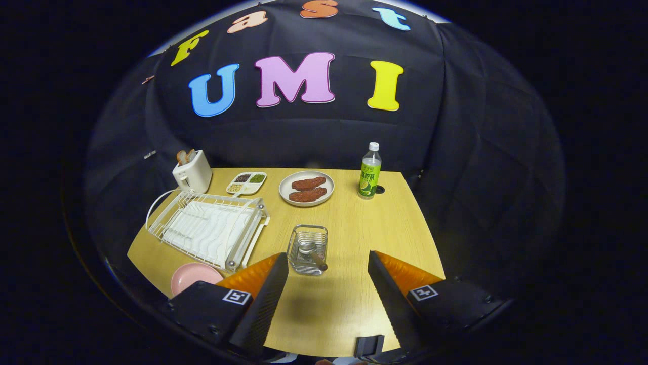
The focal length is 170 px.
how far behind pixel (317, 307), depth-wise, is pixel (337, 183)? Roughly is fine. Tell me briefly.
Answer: 38 centimetres behind.
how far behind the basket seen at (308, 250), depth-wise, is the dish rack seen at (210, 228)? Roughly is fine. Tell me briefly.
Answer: 6 centimetres behind.
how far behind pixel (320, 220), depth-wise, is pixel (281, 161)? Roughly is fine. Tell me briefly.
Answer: 33 centimetres behind.
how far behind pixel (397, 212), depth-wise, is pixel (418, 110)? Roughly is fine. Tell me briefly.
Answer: 13 centimetres behind.
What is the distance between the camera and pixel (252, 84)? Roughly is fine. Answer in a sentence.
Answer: It's 53 centimetres away.
